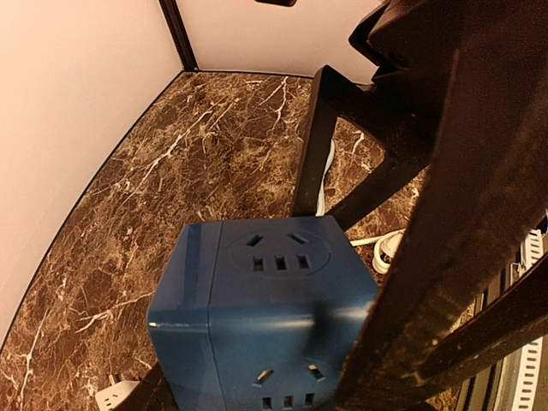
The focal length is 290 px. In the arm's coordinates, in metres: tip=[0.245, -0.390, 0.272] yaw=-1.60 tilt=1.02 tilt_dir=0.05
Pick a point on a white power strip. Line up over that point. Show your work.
White power strip: at (109, 397)
Where the gripper would land: (273, 362)
Offset right in the picture ≈ -0.221 m
Offset up in the picture ≈ -0.045 m
Picture right, in the arm's axes = (cos(yaw), sin(yaw)) = (cos(-1.60), sin(-1.60)) = (-0.029, -1.000)
Picture up, in the arm's axes = (-sin(yaw), cos(yaw)) = (1.000, -0.029)
Move = offset right × picture right + offset up × picture up = -0.221 × (-0.029, -1.000) + (-0.045) × (1.000, -0.029) = (-0.039, 0.222) m
Target = tip + move = (0.245, -0.390) + (-0.039, 0.222) = (0.206, -0.168) m
Distance to move = √((-0.039)² + 0.222²) = 0.225 m
Already lined up (within 0.02 m)? 0.225 ≥ 0.02, so no
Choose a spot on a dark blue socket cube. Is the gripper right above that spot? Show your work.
Dark blue socket cube: at (258, 312)
Where the gripper would land: (273, 362)
Offset right in the picture ≈ 0.002 m
Offset up in the picture ≈ 0.009 m
Picture right, in the arm's axes = (cos(yaw), sin(yaw)) = (cos(-1.60), sin(-1.60)) = (-0.029, -1.000)
Picture up, in the arm's axes = (-sin(yaw), cos(yaw)) = (1.000, -0.029)
Move = offset right × picture right + offset up × picture up = 0.002 × (-0.029, -1.000) + 0.009 × (1.000, -0.029) = (0.009, -0.002) m
Target = tip + move = (0.245, -0.390) + (0.009, -0.002) = (0.254, -0.392) m
Distance to move = √(0.009² + (-0.002)²) = 0.009 m
Lined up (within 0.02 m)? 0.009 < 0.02, so yes
